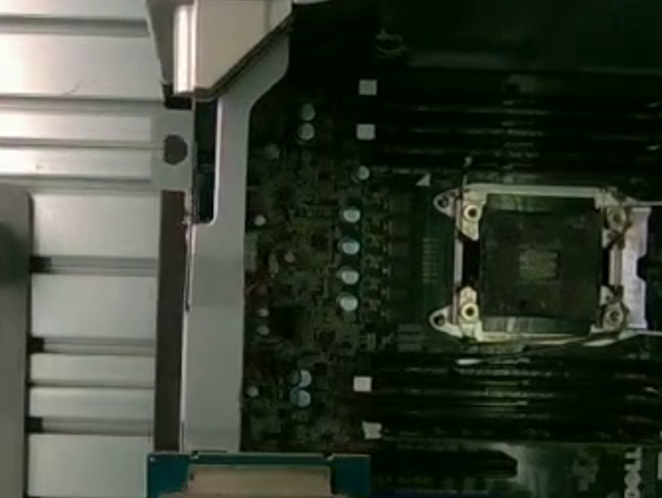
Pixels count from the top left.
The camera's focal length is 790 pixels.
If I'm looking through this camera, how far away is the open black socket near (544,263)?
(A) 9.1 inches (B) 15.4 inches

B

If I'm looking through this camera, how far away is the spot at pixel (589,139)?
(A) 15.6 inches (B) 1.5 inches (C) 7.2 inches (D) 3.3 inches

A

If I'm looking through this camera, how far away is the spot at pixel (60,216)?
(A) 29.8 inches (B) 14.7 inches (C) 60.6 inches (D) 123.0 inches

B

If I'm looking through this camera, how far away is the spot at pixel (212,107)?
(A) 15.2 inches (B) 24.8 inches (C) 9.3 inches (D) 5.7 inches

C

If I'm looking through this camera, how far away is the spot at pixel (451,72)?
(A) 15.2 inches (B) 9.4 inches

A

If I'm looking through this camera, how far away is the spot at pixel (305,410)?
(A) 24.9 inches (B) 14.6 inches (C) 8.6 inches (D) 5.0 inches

B

